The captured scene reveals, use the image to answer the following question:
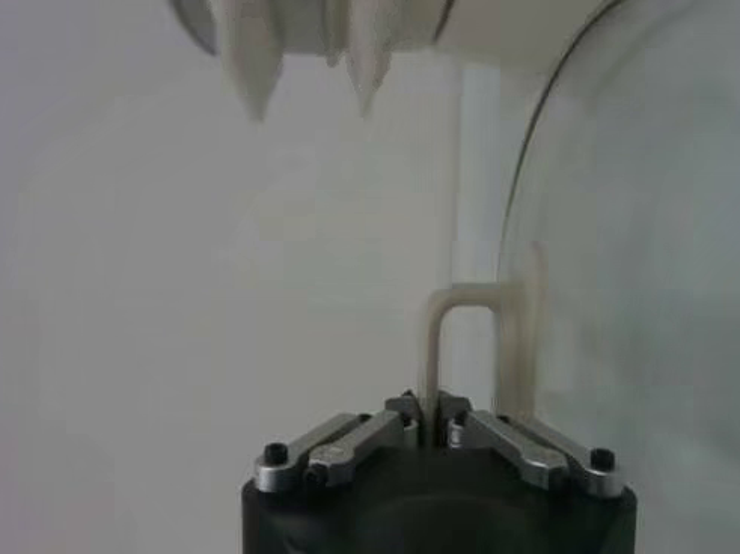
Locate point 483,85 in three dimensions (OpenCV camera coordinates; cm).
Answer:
(10.9, -18.4, 46.8)

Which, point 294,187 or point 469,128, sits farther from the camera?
point 294,187

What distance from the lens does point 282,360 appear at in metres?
0.588

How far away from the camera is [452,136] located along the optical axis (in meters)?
0.567

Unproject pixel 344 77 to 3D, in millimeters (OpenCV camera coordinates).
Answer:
(-28, -227, 567)

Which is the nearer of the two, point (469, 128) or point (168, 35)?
point (469, 128)

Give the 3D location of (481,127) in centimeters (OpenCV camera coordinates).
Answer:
(10.8, -14.5, 47.3)

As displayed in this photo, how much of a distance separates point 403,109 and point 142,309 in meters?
0.375

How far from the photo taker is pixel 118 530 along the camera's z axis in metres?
0.601

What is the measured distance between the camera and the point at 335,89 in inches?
22.33

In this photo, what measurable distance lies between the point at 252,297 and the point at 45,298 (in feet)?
0.749

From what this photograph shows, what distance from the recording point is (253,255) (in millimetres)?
580

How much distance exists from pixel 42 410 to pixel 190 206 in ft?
0.945

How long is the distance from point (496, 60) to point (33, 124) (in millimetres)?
524

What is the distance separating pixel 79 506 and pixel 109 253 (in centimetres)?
29.8

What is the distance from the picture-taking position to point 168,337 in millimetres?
585

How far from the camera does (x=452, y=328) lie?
56.5cm

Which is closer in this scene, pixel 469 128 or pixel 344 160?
pixel 469 128

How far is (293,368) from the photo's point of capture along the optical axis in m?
0.589

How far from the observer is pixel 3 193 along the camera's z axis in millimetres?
569

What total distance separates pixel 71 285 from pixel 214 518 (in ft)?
1.040
